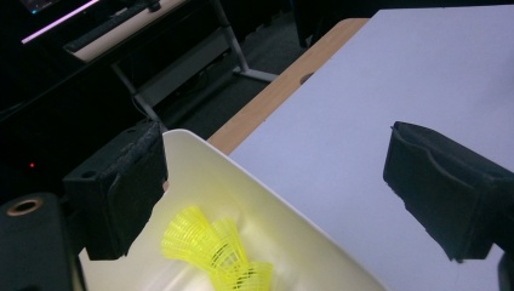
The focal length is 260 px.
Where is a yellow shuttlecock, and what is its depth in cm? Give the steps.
Position in the image: (246, 278)
Edges: (210, 276), (270, 276)
Apparent size = 270 - 210 = 60 px
True size ≈ 6.1 cm
Depth = focal length · true size / apparent size = 260 · 6.1 / 60 = 26.4 cm
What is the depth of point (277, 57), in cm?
201.6
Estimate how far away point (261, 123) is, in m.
0.482
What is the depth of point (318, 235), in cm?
14.5
